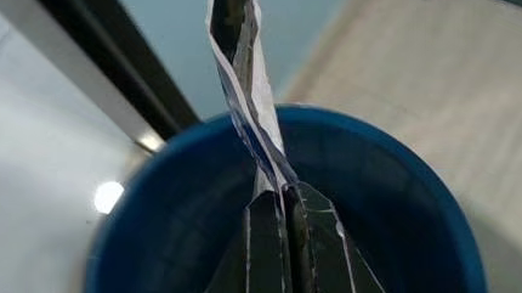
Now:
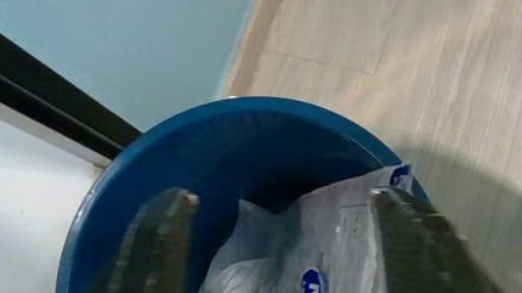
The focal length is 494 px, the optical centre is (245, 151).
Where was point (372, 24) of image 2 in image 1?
[434, 72]
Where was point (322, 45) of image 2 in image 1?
[381, 80]
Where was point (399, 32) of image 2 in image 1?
[460, 85]
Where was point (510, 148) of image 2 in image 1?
out of view
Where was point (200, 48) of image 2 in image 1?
[269, 54]
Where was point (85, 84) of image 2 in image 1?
[165, 60]
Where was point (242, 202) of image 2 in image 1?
hidden
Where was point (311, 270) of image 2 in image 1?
hidden
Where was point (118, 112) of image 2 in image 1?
[185, 95]
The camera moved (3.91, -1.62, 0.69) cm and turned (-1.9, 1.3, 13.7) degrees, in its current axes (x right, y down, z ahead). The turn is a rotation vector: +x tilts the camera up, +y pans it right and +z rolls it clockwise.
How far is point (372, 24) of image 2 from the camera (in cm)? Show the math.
Same point in image 1: (434, 72)
Lens distortion: small
Without the rotation = (434, 72) rotated by (1.9, -1.3, -13.7) degrees = (397, 15)
Parallax in x = 397 - 372 = 25 px
Pixels from centre = 397 - 245 = 152 px
Depth = (focal length * move right - pixels from centre * move ahead) / parallax = (494 * 3.91 - 152 * 0.69) / 25 = (1931.54 - 104.88) / 25 = 1826.66 / 25 = 73.1 cm
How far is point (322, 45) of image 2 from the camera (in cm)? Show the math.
Same point in image 1: (381, 80)
Lens distortion: small
Without the rotation = (381, 80) rotated by (1.9, -1.3, -13.7) degrees = (347, 35)
Parallax in x = 347 - 322 = 25 px
Pixels from centre = 347 - 245 = 102 px
Depth = (focal length * move right - pixels from centre * move ahead) / parallax = (494 * 3.91 - 102 * 0.69) / 25 = (1931.54 - 70.38) / 25 = 1861.16 / 25 = 74.4 cm
